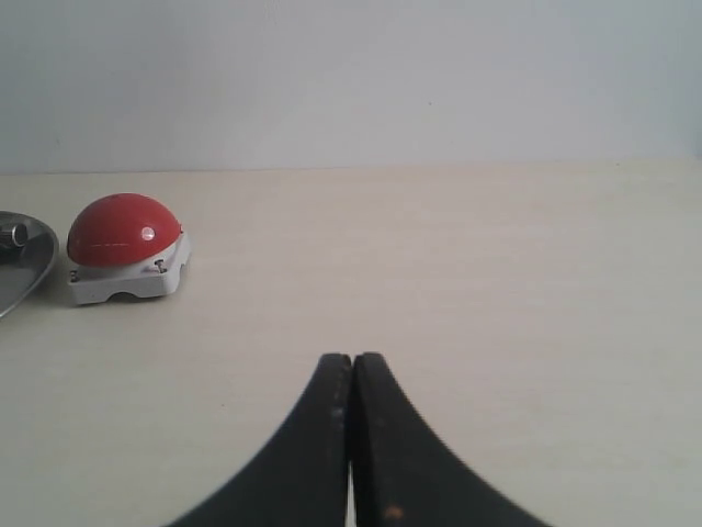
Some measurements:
Range to the red button at (122, 231), in m? Number only.
Answer: 0.454
Compute the depth difference, the point at (386, 97) minus the point at (166, 257). [m] Number only.
Answer: 0.194
Taking depth into account, what's the distance between the red button at (122, 231) and the point at (166, 257), in m? Number only.
Answer: 0.044
Is it the point at (509, 239) or the point at (478, 338) that's closer to the camera?
Answer: point at (478, 338)
0.6m — is the point at (479, 376) closer than that to the camera? (Y/N)
Answer: Y
Work out how far the point at (119, 37) is from the camera's viewpoint. [m] Number only.
Answer: 0.624
